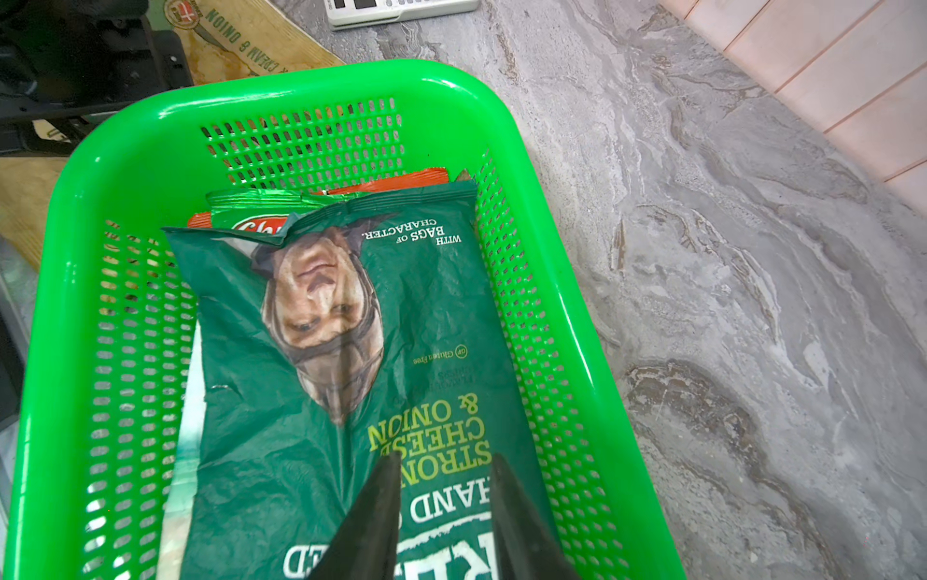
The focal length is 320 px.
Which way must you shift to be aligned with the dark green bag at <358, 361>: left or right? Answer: Left
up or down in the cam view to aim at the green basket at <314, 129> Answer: Up
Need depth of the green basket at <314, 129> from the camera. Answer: 225 mm
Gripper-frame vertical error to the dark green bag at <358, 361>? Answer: Down by 30 mm
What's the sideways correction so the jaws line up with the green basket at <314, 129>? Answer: Left by 93 mm
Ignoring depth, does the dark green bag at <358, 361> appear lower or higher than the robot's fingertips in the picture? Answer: Higher
